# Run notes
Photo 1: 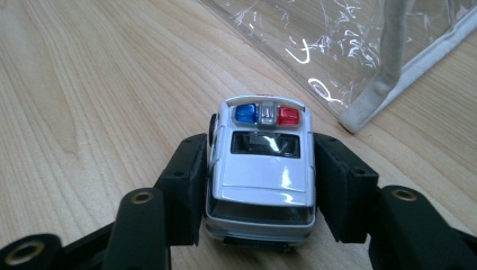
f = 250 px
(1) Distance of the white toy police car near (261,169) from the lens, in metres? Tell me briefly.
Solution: Around 0.074 metres.
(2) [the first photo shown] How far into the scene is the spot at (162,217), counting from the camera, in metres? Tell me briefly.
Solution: That's 0.055 metres.
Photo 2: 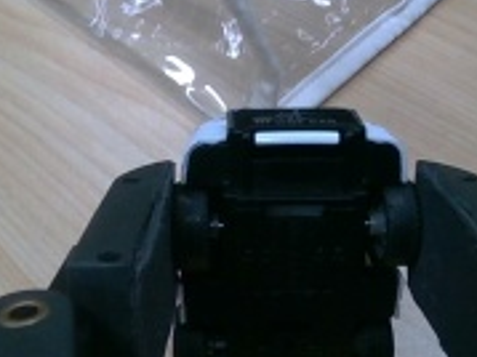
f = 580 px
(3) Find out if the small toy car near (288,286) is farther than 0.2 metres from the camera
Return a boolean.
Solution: False
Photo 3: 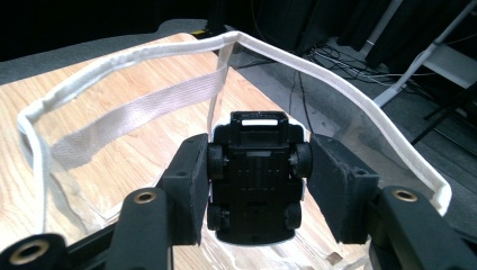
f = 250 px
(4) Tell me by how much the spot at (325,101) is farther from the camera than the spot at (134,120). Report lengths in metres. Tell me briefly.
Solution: Depth difference is 1.264 metres.
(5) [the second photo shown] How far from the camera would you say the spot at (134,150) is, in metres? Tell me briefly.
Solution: The depth is 0.194 metres.
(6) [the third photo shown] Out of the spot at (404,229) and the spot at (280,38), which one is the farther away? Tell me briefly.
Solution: The spot at (280,38).
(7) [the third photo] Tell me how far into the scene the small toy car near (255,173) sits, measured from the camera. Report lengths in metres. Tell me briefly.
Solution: About 0.098 metres from the camera.
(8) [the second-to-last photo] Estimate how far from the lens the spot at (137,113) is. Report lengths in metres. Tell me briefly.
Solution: Around 0.204 metres.
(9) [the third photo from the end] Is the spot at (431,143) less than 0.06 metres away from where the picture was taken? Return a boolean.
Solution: False
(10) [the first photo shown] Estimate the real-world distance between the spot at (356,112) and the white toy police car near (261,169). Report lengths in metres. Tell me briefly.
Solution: Roughly 0.066 metres.
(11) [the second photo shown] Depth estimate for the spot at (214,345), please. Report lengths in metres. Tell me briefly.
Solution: The depth is 0.100 metres.
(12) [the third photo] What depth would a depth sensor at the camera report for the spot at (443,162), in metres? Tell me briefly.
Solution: 1.340 metres, roughly.
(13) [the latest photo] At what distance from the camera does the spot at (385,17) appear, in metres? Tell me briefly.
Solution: 1.689 metres.
